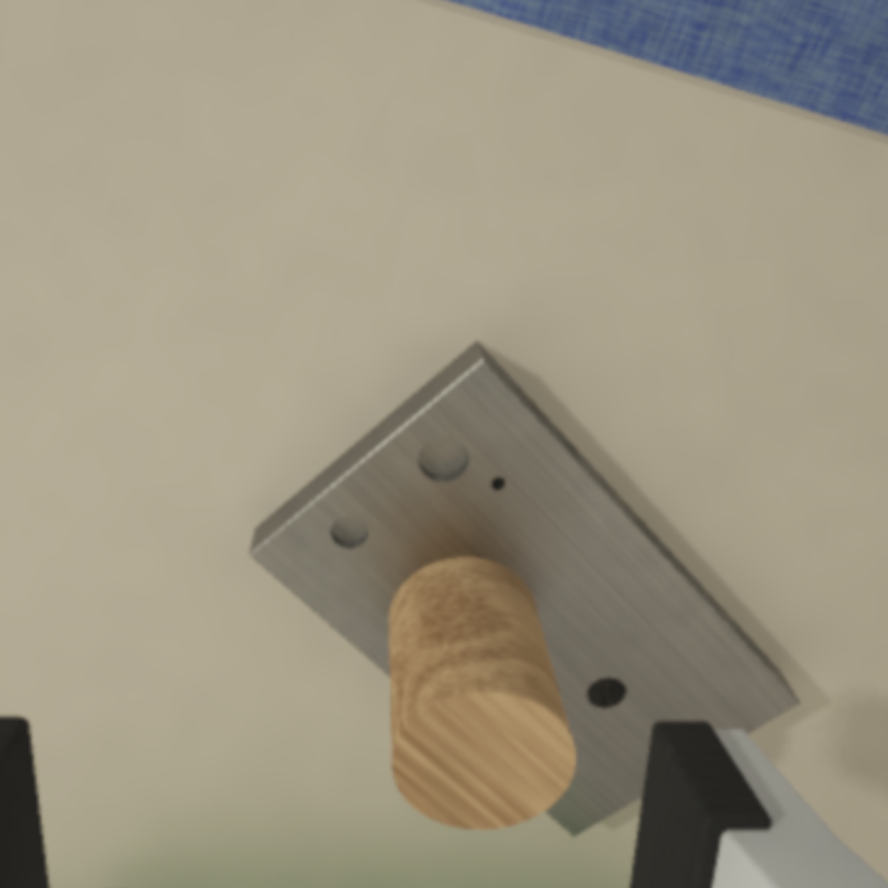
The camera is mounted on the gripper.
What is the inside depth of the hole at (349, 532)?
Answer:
0.4 centimeters
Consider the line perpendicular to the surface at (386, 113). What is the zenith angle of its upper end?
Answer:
0°
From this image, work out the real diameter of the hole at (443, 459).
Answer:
1.4 centimeters
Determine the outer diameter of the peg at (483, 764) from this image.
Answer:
4.6 centimeters
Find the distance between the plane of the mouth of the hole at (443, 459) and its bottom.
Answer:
0.5 centimeters
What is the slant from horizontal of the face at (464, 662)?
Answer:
90°
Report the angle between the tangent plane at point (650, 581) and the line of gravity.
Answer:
90°
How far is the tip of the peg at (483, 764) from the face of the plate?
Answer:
5.9 centimeters
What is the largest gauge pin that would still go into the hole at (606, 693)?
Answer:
1.3 centimeters
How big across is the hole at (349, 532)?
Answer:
1.1 centimeters
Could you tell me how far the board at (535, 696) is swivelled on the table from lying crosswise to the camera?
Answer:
49°
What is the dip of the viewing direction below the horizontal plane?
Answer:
65°
